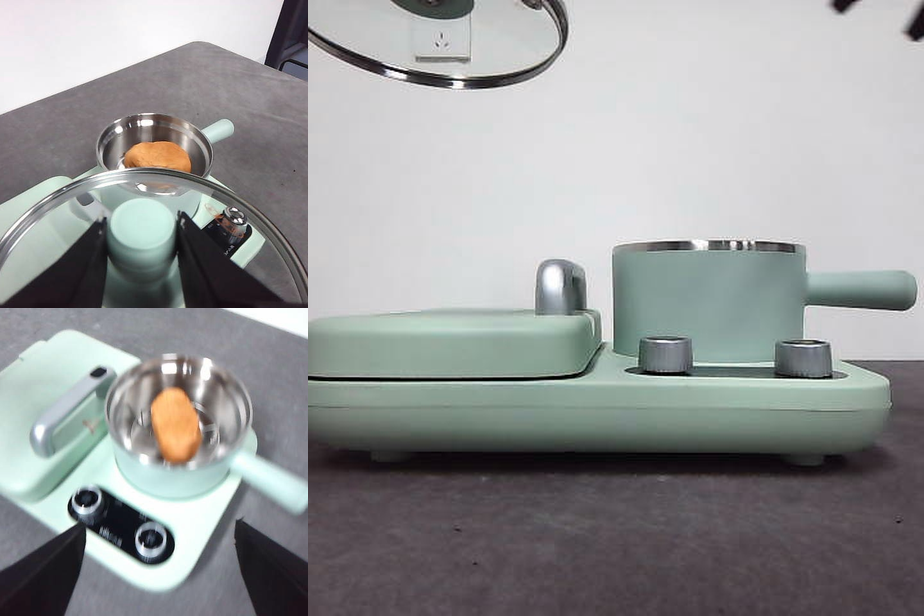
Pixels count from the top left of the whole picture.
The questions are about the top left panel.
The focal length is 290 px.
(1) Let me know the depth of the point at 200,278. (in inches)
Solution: I'd estimate 3.4 in.
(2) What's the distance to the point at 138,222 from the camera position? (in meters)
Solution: It's about 0.115 m away.
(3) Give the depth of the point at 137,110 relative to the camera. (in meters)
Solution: It's about 0.699 m away.
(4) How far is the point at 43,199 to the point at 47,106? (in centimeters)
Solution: approx 56.4 cm
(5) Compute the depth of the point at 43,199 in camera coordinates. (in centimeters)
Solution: 17.3 cm.
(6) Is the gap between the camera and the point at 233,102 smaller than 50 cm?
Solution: No.
